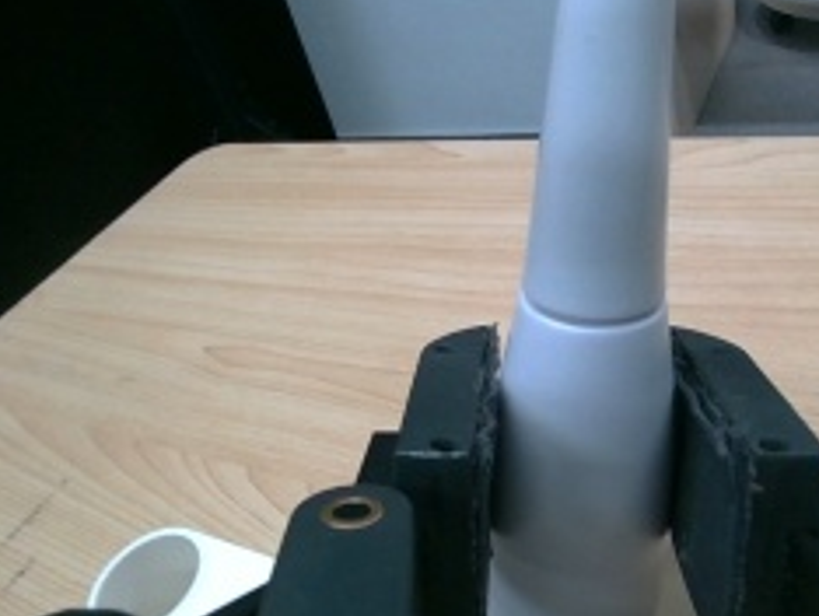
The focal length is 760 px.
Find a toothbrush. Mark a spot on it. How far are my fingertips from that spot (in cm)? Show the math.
Where the fingertips would meet: at (573, 386), depth ≈ 11.2 cm
Toothbrush: at (589, 372), depth ≈ 8.5 cm
Forward = object depth − fingertip depth = 8.5 − 11.2 = -2.7 cm
Right of the fingertips ≈ 0.0 cm
Down from the fingertips ≈ -0.3 cm
Straight-line distance = √(forward² + right² + down²) = √((-2.7)² + 0.0² + (-0.3)²) = 2.7 cm
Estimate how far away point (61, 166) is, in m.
1.211
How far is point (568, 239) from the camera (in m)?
0.083
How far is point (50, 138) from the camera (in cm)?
119.2
